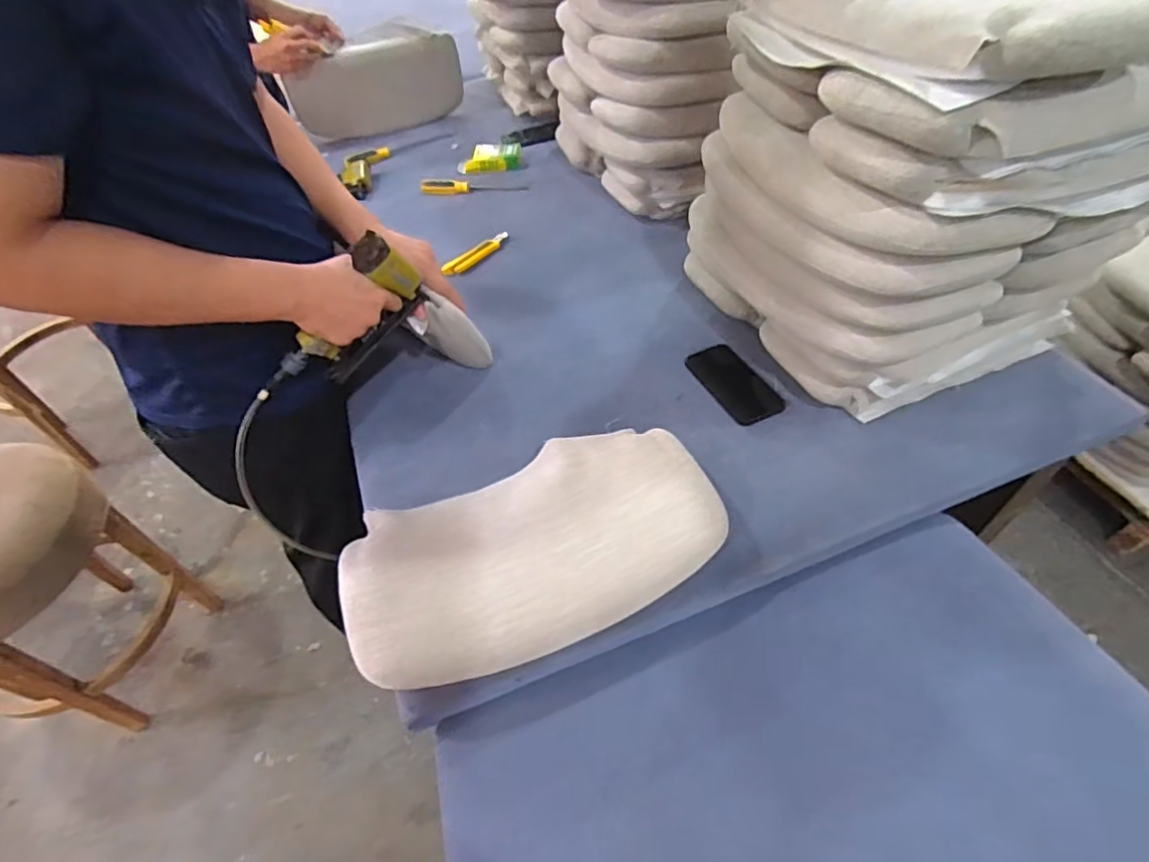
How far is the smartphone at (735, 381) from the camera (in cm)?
90.5
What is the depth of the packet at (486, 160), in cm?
142.9
